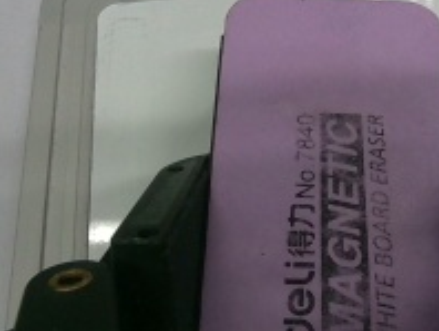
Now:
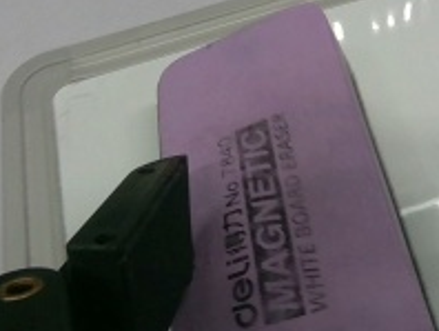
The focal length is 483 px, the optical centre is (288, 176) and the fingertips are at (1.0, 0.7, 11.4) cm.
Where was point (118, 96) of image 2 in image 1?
[171, 28]
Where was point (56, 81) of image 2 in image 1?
out of view
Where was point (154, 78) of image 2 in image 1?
[216, 17]
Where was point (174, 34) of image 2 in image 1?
out of view
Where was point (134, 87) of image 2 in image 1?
[189, 22]
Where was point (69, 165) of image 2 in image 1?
[107, 93]
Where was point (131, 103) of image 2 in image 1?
[184, 39]
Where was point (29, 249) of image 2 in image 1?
[51, 178]
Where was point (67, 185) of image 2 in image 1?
[101, 115]
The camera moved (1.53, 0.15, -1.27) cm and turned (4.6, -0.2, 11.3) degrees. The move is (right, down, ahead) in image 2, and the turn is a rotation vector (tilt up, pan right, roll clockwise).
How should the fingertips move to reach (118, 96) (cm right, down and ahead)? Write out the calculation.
In image 1: (171, 28)
Lens distortion: small
Without the rotation = (171, 28) rotated by (-4.6, 0.2, -11.3) degrees = (153, 94)
Disparity in x = 153 - 118 = 35 px
Pixels from centre = 153 - 288 = -135 px
Depth = (focal length * move right - pixels from centre * move ahead) / disparity = (483 * 1.53 - (-135) * (-1.27)) / 35 = (738.99 - 171.45) / 35 = 567.54 / 35 = 16.2 cm
Right of the camera = (x - centre x) * depth / focal length = (118 - 288) * 16.2 / 483 = -5.7 cm
Down from the camera = (y - centre y) * depth / focal length = (96 - 176) * 16.2 / 483 = -2.7 cm
Offset = (right, down, depth) - fingertips = (-5.7, -2.7, 16.2) - (1.0, 0.7, 11.4) = (-6.7, -3.4, 4.8) cm
Is that point where the fingertips would close? no
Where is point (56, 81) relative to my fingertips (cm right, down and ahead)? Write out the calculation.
In image 1: out of view, so can't triangulate
Depth by eye ≈ 17.0 cm
Right of the camera = (x - centre x) * depth / focal length = (56 - 288) * 17.0 / 483 = -8.2 cm
Down from the camera = (y - centre y) * depth / focal length = (81 - 176) * 17.0 / 483 = -3.3 cm
Offset = (right, down, depth) - fingertips = (-8.2, -3.3, 17.0) - (1.0, 0.7, 11.4) = (-9.2, -4.0, 5.6) cm
Is that point where the fingertips would close? no
